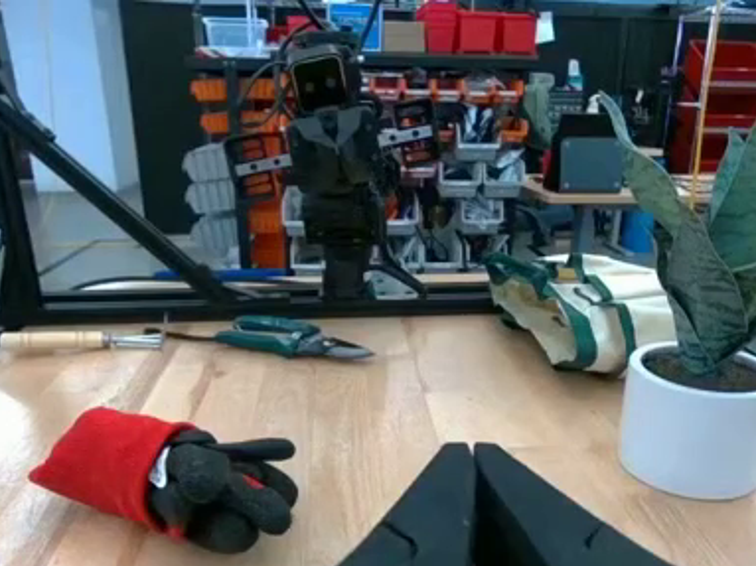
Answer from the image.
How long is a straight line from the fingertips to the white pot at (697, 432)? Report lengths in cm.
33.4 cm.
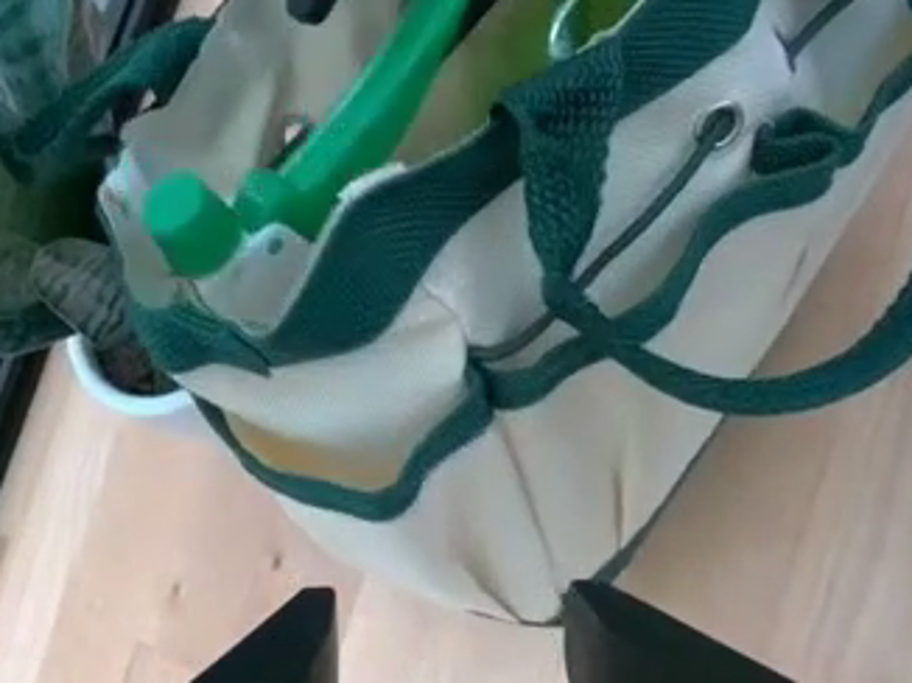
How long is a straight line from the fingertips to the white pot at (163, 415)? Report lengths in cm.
21.8 cm.
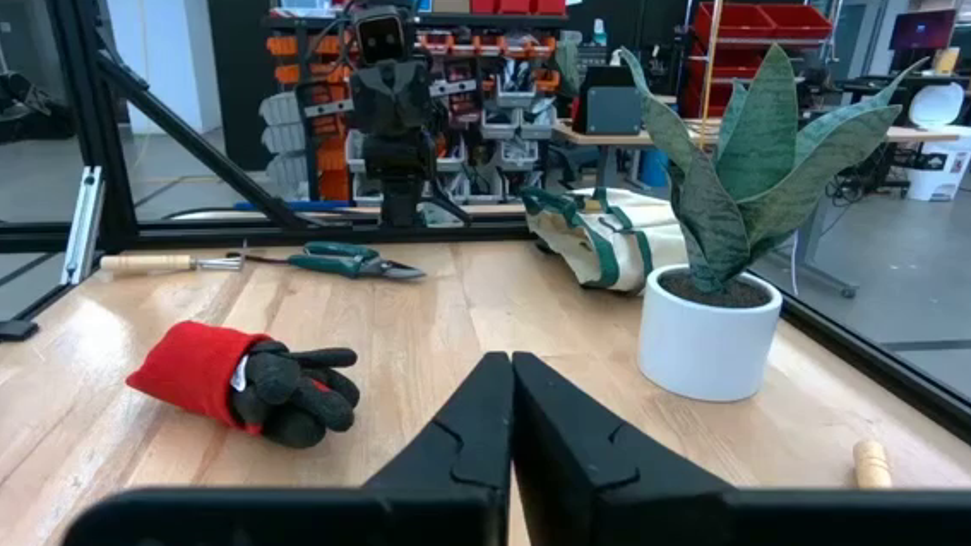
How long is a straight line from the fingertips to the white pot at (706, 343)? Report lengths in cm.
33.4 cm.
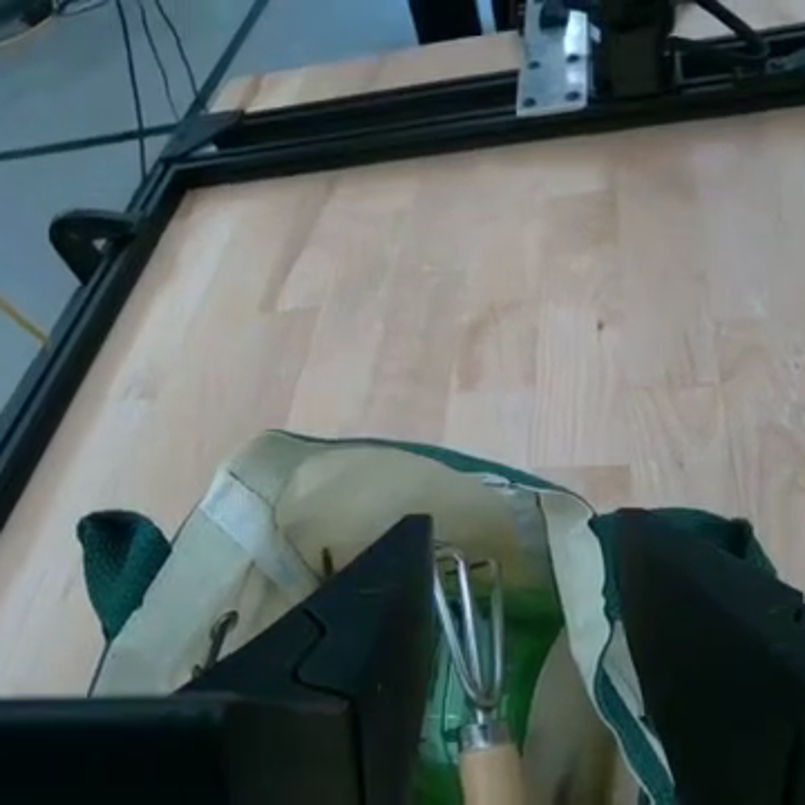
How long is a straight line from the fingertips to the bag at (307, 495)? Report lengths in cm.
12.9 cm.
